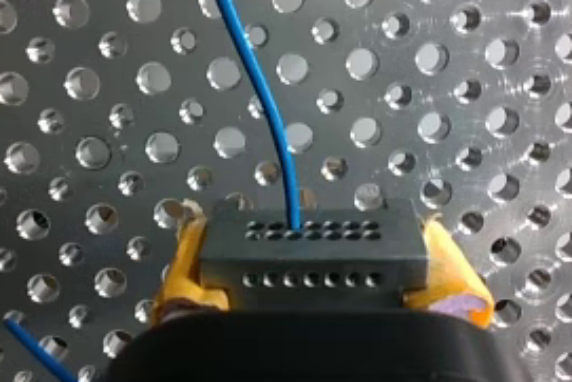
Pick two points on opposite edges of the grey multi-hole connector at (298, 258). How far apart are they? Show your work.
True size ≈ 4.0 cm
Edge pixels: (201, 262), (425, 253)
Size in pixels = √((425 − 201)² + (262 − 253)²) = 224 px
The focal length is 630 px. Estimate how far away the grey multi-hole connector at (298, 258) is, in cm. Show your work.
Distance = focal length × true size ÷ size in pixels = 630 × 4.0 ÷ 224 = 11.2 cm
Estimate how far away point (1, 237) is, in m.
0.189
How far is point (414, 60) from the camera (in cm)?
18.4
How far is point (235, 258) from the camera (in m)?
0.113
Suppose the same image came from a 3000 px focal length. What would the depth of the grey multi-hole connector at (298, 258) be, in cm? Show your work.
Distance = focal length × true size ÷ size in pixels = 3000 × 4.0 ÷ 224 = 53.6 cm
